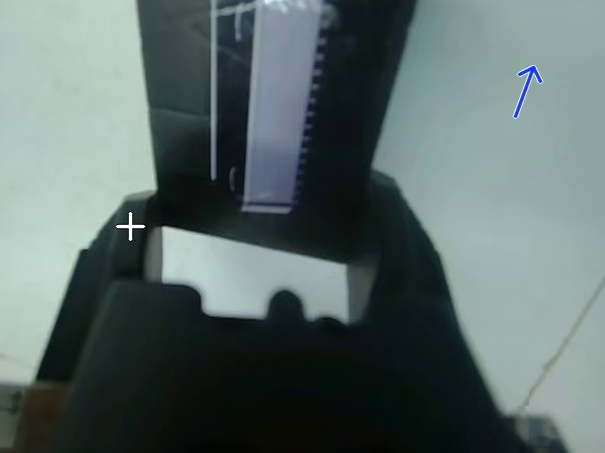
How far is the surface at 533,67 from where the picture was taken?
Its depth is about 165 mm.
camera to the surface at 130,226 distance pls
Estimated at 82 mm.
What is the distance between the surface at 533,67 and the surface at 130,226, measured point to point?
About 167 mm apart.
